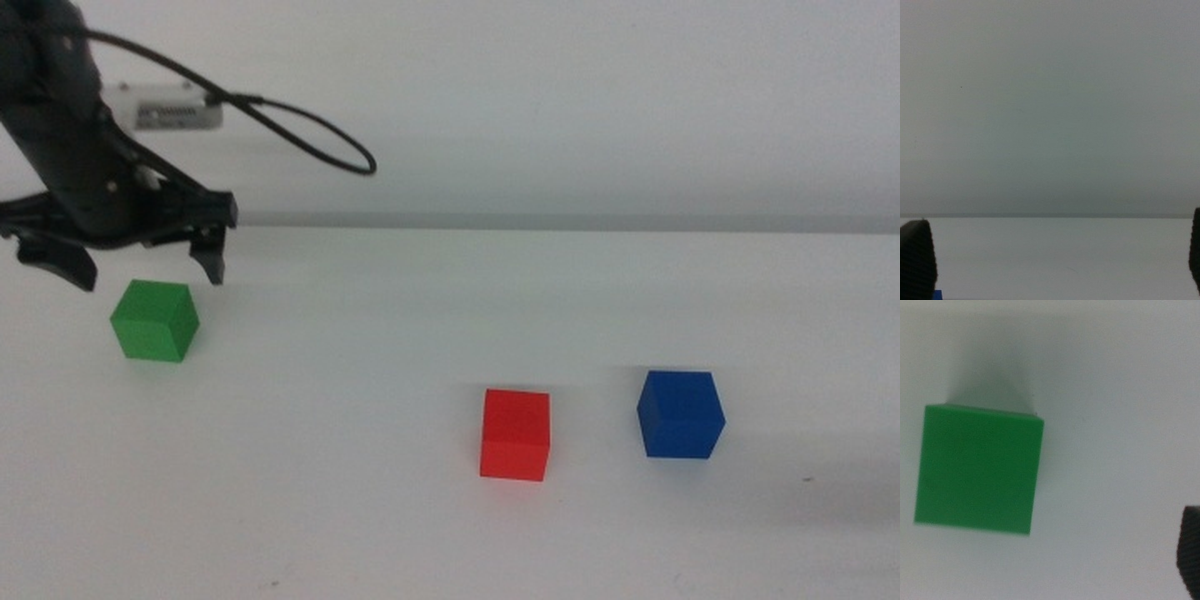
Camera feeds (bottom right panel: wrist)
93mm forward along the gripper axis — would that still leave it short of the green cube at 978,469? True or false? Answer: false
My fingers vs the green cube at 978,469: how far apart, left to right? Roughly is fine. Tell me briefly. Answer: It's 19mm left.
